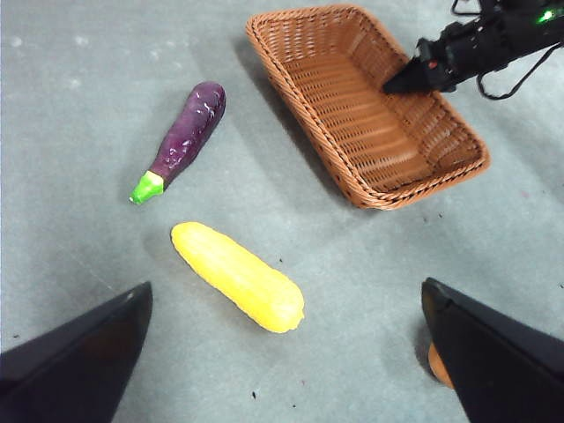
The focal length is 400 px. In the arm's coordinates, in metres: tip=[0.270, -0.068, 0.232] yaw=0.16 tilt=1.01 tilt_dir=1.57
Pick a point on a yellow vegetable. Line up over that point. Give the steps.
Yellow vegetable: pixel (238, 274)
Going straight down, the gripper lands at: (216, 414)
Error right in the picture ≈ 0.003 m
Error up in the picture ≈ 0.096 m
Picture right, in the arm's axes = (cos(yaw), sin(yaw)) = (cos(0.16), sin(0.16)) = (0.987, 0.159)
Picture up, in the arm's axes = (-sin(yaw), cos(yaw)) = (-0.159, 0.987)
Move = error right × picture right + error up × picture up = 0.003 × (0.987, 0.159) + 0.096 × (-0.159, 0.987) = (-0.012, 0.095) m
Target = tip + move = (0.270, -0.068) + (-0.012, 0.095) = (0.258, 0.027) m
Length of the move = √((-0.012)² + 0.095²) = 0.096 m
Lined up before moving (within 0.02 m)? 0.096 ≥ 0.02, so no
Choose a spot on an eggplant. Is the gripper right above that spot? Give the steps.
Eggplant: pixel (184, 137)
Going straight down, the gripper lands at: (216, 414)
Error right in the picture ≈ -0.062 m
Error up in the picture ≈ 0.234 m
Picture right, in the arm's axes = (cos(yaw), sin(yaw)) = (cos(0.16), sin(0.16)) = (0.987, 0.159)
Picture up, in the arm's axes = (-sin(yaw), cos(yaw)) = (-0.159, 0.987)
Move = error right × picture right + error up × picture up = -0.062 × (0.987, 0.159) + 0.234 × (-0.159, 0.987) = (-0.098, 0.221) m
Target = tip + move = (0.270, -0.068) + (-0.098, 0.221) = (0.172, 0.153) m
Length of the move = √((-0.098)² + 0.221²) = 0.242 m
Lined up (within 0.02 m)? 0.242 ≥ 0.02, so no
